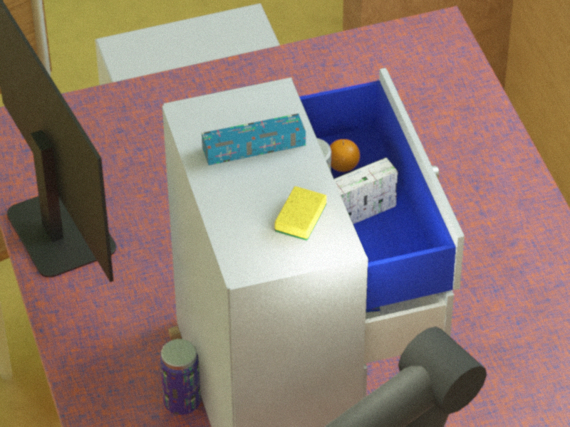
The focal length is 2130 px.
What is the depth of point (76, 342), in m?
4.231
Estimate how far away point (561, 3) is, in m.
5.372
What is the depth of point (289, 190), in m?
3.675
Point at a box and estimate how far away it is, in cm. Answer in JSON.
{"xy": [254, 139], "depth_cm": 370.6}
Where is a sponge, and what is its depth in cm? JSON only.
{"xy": [301, 213], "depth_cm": 360.4}
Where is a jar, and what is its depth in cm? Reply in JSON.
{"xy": [180, 376], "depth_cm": 401.4}
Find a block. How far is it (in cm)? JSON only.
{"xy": [174, 333], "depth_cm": 422.1}
